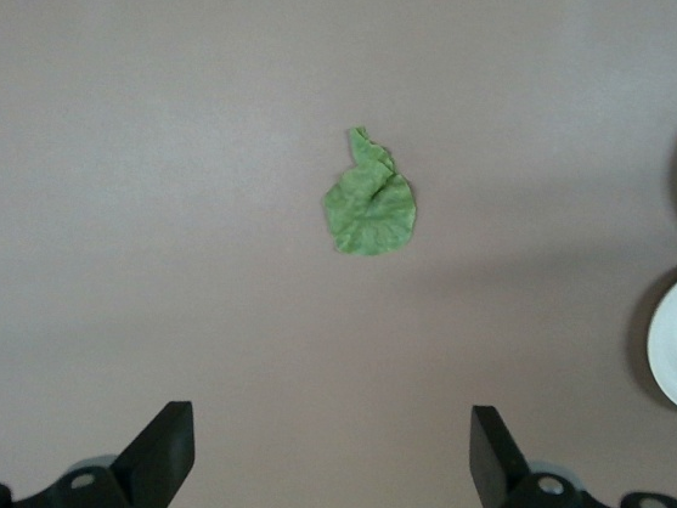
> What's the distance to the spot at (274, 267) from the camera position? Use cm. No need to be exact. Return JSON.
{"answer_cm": 56}
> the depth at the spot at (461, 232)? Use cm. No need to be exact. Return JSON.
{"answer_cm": 54}
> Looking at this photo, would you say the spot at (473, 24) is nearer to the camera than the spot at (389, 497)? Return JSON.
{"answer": true}
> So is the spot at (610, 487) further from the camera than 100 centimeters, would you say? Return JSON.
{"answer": false}
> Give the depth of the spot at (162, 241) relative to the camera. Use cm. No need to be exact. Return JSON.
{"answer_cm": 56}
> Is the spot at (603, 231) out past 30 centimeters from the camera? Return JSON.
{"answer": true}
